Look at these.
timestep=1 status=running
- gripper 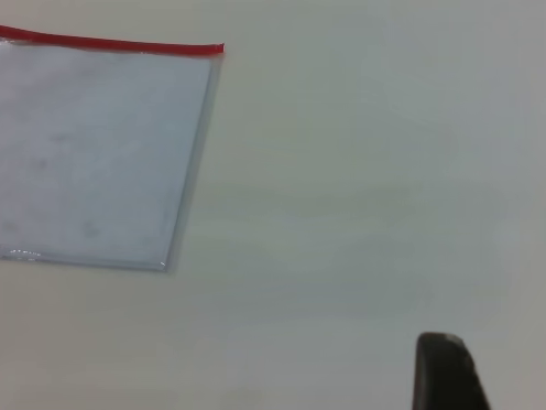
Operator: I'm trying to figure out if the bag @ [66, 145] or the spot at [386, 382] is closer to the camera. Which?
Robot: The spot at [386, 382].
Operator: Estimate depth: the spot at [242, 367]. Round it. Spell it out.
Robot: Forty-six centimetres.
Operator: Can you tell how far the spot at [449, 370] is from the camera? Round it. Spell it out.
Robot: Eleven centimetres.
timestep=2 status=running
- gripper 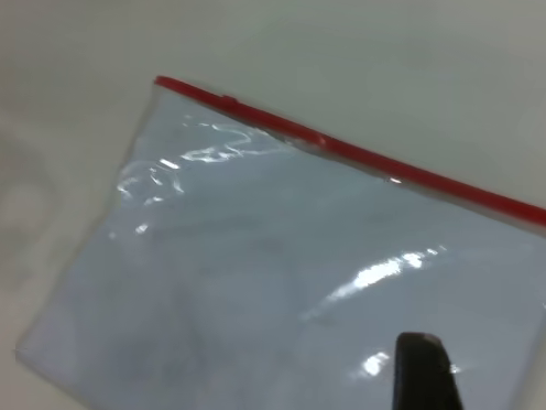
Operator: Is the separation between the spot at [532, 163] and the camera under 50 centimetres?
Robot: Yes.
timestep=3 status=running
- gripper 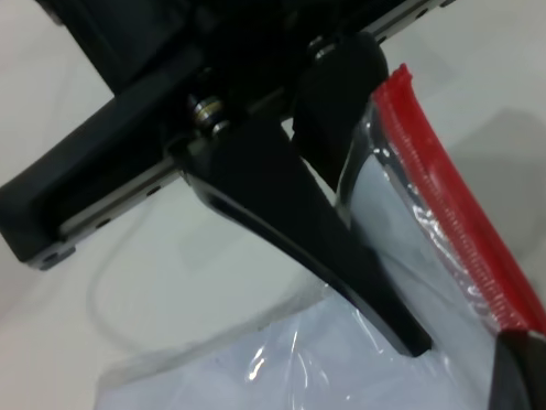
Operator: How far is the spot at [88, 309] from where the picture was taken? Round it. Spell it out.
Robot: Twenty-seven centimetres.
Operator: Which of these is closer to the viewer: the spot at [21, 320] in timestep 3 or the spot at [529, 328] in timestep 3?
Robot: The spot at [529, 328] in timestep 3.
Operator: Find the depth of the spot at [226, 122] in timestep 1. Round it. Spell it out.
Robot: Fifty-five centimetres.
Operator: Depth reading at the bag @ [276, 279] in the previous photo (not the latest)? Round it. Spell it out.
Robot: Thirty-nine centimetres.
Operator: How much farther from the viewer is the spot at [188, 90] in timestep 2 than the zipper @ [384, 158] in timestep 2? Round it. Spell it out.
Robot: Seven centimetres.
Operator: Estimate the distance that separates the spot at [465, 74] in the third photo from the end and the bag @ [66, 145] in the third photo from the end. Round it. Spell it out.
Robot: Thirty-four centimetres.
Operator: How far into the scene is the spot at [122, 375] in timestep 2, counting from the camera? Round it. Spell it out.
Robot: Forty centimetres.
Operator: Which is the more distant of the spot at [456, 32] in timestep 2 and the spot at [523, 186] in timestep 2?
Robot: The spot at [456, 32] in timestep 2.
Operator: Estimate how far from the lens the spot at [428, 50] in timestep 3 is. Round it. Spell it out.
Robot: Twenty-six centimetres.
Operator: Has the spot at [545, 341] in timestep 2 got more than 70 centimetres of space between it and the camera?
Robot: No.
